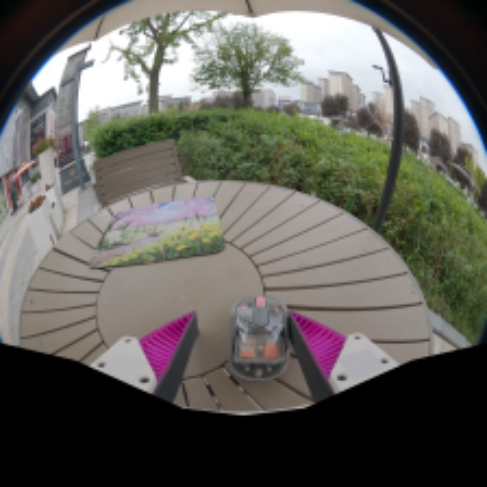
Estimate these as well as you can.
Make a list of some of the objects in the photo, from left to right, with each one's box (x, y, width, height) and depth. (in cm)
1. floral landscape placemat: [89, 198, 137, 69], 36.1 cm
2. brown slatted chair: [93, 139, 92, 68], 91.1 cm

